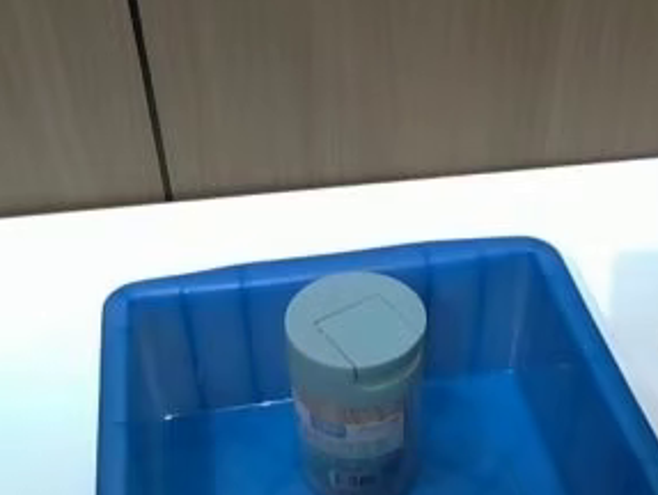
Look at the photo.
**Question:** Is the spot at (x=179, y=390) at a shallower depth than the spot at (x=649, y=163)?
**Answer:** yes

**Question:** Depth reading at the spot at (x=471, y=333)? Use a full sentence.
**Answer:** The depth of the spot at (x=471, y=333) is 38.1 centimeters.

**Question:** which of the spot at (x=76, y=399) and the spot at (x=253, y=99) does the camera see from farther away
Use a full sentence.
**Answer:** Of the spot at (x=76, y=399) and the spot at (x=253, y=99), the one farther from the camera is the spot at (x=253, y=99).

